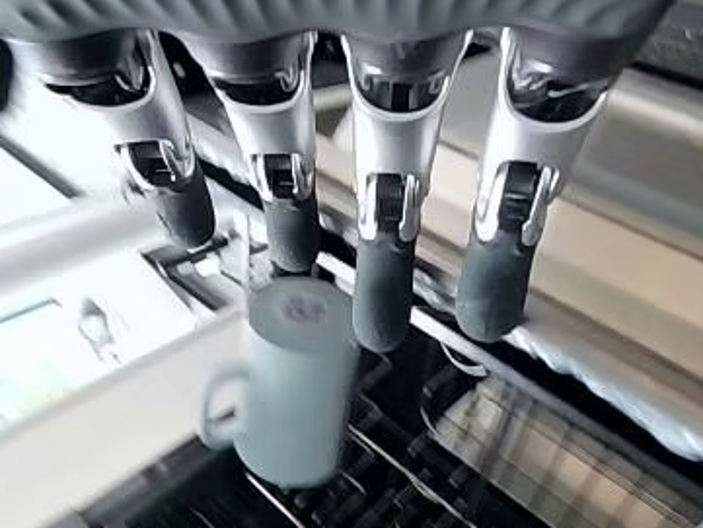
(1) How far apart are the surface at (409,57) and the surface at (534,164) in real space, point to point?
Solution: 3.4 centimetres
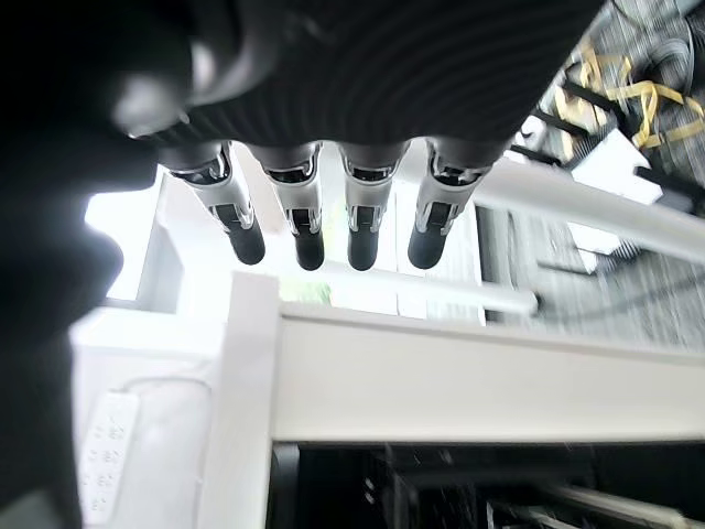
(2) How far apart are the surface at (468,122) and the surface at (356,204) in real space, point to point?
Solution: 7.9 centimetres
